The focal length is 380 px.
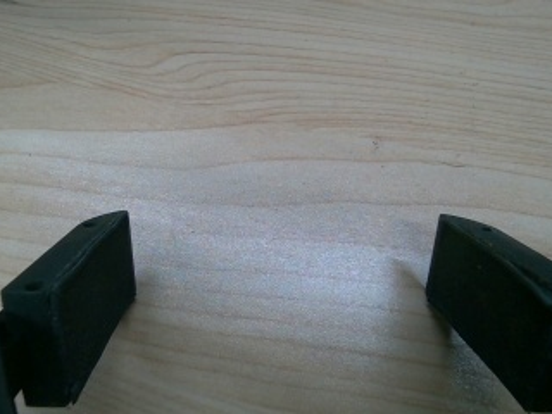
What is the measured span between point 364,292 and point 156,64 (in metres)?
0.111

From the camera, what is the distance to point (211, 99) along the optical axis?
13.3 cm

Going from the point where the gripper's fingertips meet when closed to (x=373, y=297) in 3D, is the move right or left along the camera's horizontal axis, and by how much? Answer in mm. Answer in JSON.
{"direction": "right", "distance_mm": 26}

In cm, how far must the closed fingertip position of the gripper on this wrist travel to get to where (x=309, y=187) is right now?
1.7

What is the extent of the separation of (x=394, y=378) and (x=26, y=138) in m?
0.132

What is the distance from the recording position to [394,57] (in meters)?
0.150

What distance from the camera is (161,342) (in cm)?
9.2

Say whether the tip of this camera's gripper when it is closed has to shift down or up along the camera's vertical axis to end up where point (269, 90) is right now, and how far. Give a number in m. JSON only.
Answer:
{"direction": "up", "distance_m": 0.049}

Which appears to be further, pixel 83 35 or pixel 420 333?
pixel 83 35

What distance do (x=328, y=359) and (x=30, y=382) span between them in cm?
6.5

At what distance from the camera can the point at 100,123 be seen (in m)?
0.125

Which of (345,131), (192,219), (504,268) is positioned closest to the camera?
(504,268)

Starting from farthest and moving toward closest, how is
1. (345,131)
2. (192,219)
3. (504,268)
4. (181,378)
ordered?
(345,131), (192,219), (181,378), (504,268)

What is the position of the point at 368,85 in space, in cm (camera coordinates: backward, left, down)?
(-14.1, -3.4, -4.5)

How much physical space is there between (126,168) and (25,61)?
6.9 centimetres

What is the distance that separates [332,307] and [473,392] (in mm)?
38

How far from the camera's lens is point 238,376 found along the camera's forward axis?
90 millimetres

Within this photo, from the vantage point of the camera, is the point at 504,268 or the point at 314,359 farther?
the point at 314,359

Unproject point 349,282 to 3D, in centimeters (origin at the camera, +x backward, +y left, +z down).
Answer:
(-10.4, -2.0, 2.0)

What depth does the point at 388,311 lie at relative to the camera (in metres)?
0.101

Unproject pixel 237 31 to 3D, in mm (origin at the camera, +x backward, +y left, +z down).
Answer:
(-152, 16, -72)

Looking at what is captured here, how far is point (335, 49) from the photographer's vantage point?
0.150 meters

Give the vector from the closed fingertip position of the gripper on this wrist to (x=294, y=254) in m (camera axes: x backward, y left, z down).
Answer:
(0.006, -0.005, 0.007)

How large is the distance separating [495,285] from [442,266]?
0.050 feet

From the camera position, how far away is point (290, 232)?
0.110 m

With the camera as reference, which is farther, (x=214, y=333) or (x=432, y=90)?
(x=432, y=90)

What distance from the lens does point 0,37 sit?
143mm
